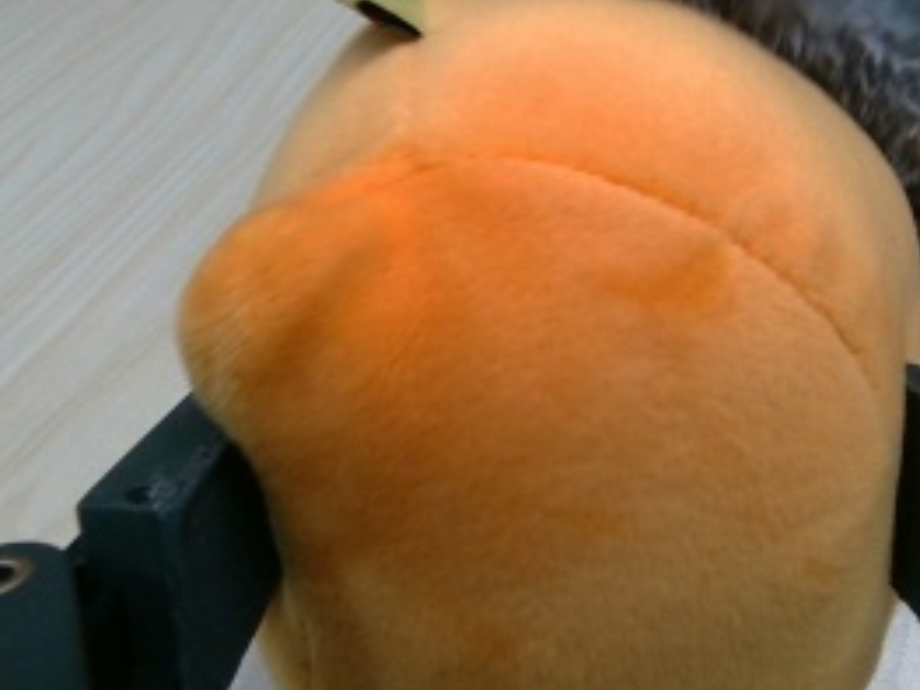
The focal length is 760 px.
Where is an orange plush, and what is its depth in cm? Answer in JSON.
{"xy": [554, 330], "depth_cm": 6.3}
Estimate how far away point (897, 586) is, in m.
0.082
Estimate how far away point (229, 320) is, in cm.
6.4
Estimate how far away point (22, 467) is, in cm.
19.2
